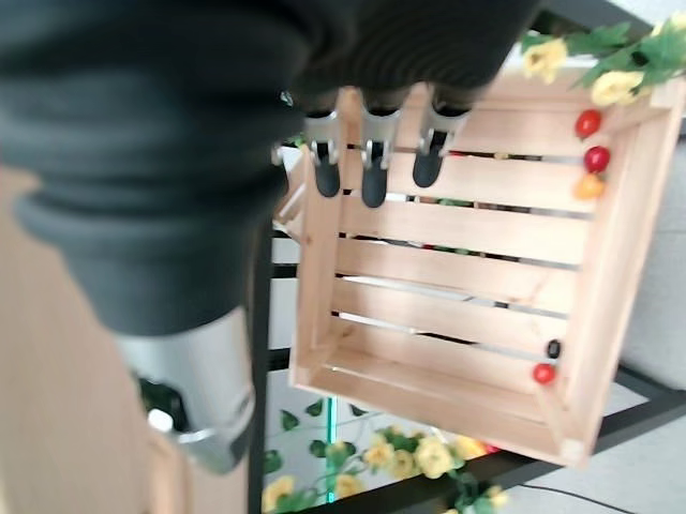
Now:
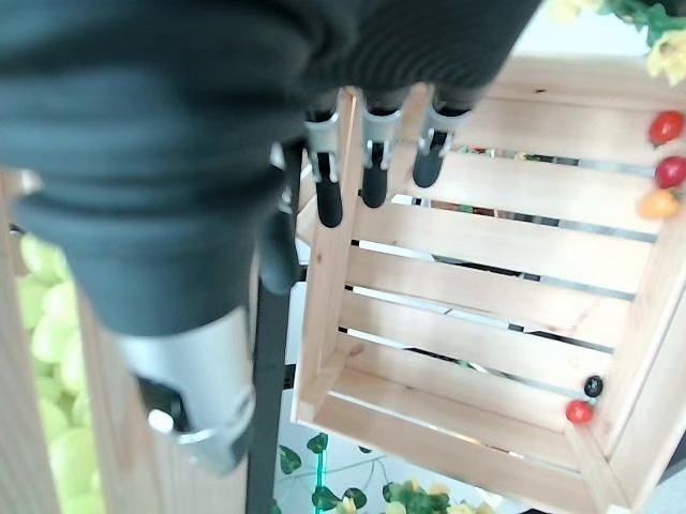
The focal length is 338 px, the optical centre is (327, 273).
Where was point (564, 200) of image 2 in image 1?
[513, 189]
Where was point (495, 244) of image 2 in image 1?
[460, 230]
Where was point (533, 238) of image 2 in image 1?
[492, 222]
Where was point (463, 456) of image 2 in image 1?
[440, 410]
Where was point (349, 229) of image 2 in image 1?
[337, 223]
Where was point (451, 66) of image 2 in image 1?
on the gripper
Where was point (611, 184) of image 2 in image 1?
[550, 173]
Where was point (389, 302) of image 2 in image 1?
[375, 286]
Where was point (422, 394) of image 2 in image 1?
[408, 367]
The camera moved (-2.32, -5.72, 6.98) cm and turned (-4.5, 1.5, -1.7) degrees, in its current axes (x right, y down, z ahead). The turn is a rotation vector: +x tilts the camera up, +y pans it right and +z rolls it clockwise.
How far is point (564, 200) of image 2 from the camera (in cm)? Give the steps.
In image 1: (513, 189)
Lens distortion: small
With the camera's turn undone = (513, 189) rotated by (4.5, -1.5, 1.7) degrees = (508, 167)
Disparity in x = 508 − 564 = -56 px
Pixels from centre = 508 − 327 = 181 px
Depth = (focal length × move right − pixels from centre × move ahead) ÷ disparity = (338 × (-2.32) − 181 × 6.98) ÷ (-56) = (-784.16 − 1263.38) ÷ (-56) = -2047.54 ÷ (-56) = 36.6 cm
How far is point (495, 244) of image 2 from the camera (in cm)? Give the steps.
In image 1: (460, 230)
Lens distortion: small
With the camera's turn undone = (460, 230) rotated by (4.5, -1.5, 1.7) degrees = (453, 207)
Disparity in x = 453 − 495 = -42 px
Pixels from centre = 453 − 327 = 126 px
Depth = (focal length × move right − pixels from centre × move ahead) ÷ disparity = (338 × (-2.32) − 126 × 6.98) ÷ (-42) = (-784.16 − 879.48) ÷ (-42) = -1663.64 ÷ (-42) = 39.6 cm
